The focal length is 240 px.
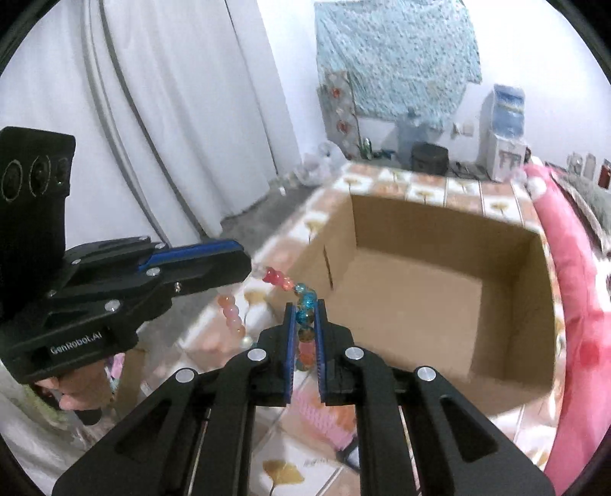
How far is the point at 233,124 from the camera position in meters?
1.351

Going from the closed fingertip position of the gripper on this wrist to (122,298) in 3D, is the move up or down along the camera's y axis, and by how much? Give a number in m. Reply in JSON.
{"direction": "up", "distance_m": 0.020}

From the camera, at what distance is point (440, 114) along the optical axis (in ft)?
4.425

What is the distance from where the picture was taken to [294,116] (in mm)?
1519

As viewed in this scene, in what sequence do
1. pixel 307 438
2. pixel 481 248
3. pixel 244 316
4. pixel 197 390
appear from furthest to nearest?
pixel 244 316 → pixel 481 248 → pixel 307 438 → pixel 197 390

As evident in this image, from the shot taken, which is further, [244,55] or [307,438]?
[244,55]

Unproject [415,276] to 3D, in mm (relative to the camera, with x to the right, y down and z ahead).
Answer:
(175, 38, 331)

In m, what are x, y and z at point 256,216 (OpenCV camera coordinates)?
(-0.299, -0.233, 1.516)

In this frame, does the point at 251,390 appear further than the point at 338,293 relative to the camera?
No

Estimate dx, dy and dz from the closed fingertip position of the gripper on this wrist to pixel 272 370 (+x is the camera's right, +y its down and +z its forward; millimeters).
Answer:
(-11, 5, -54)

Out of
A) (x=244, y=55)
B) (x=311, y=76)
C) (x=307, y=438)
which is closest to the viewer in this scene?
(x=307, y=438)

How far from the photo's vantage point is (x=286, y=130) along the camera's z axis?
157.5 cm

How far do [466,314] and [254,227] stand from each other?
1.304m

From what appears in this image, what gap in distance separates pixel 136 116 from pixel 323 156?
1.380 meters

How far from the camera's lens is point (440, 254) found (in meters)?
0.321

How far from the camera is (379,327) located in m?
0.287

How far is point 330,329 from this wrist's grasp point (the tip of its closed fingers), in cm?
3.7

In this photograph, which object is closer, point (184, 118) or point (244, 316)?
point (244, 316)

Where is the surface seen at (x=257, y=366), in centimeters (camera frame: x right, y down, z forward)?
(-1.6, 3.9, 7.3)

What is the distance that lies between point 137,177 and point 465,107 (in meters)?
2.228

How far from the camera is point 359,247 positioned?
40.9 centimetres

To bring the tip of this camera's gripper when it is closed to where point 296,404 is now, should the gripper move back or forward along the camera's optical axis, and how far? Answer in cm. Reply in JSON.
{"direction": "forward", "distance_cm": 11.0}

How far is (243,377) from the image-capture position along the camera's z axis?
2.61 inches

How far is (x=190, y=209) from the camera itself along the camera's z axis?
4.323ft

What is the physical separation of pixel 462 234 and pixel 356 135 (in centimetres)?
177.1

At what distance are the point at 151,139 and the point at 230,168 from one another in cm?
58.6

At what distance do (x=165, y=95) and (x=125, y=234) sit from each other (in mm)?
791
